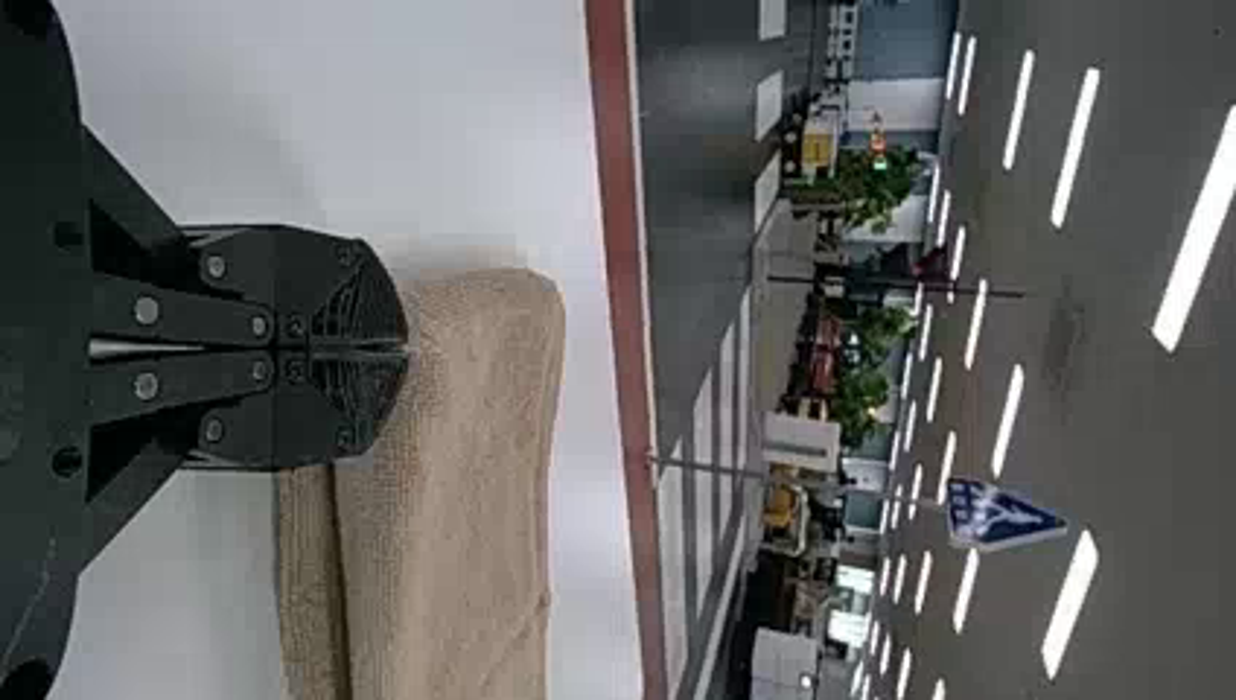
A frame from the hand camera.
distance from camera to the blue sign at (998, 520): 115.0 inches
